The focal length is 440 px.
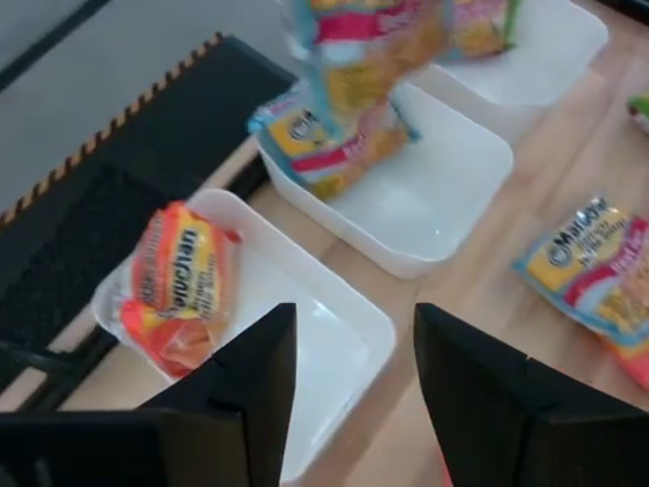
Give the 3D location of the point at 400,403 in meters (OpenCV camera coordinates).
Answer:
(0.065, 0.138, 0.377)

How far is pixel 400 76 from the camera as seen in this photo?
0.935ft

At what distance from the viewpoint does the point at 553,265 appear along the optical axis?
396 millimetres

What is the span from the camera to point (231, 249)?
14.95 inches

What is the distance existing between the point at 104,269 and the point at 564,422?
2.445 feet

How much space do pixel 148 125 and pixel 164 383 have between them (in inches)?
49.71

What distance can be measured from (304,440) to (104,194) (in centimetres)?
58.1

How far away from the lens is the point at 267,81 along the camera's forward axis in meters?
1.512

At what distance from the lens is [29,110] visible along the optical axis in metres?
1.472

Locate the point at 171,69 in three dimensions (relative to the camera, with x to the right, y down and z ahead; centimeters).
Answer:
(-54.8, -61.9, 154.7)

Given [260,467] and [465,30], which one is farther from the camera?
[465,30]

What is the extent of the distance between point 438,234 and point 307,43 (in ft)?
0.811

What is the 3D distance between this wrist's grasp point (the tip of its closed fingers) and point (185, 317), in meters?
0.238

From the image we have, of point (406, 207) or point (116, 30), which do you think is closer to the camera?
point (406, 207)

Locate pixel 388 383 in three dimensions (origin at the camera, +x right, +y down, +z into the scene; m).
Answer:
(0.056, 0.123, 0.383)

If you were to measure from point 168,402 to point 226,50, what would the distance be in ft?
5.551

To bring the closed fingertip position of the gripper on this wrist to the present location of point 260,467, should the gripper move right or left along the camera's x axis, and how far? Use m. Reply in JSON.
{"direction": "left", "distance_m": 0.018}

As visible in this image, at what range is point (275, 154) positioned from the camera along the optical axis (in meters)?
0.376

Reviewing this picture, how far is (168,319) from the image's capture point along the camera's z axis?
0.310 metres

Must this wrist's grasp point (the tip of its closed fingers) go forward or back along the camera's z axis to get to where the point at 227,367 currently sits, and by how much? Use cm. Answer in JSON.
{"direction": "back", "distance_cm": 3.9}

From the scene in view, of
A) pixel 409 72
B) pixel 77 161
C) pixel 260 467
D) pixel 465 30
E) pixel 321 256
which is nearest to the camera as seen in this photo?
pixel 260 467

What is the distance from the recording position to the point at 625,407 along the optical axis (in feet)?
0.201

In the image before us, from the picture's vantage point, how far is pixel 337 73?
0.830ft

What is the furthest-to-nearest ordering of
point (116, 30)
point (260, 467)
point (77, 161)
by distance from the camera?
point (116, 30), point (77, 161), point (260, 467)

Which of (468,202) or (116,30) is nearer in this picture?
(468,202)

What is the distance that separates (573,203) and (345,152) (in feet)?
0.826

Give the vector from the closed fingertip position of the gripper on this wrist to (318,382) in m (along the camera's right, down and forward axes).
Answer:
(-0.013, 0.100, 0.268)
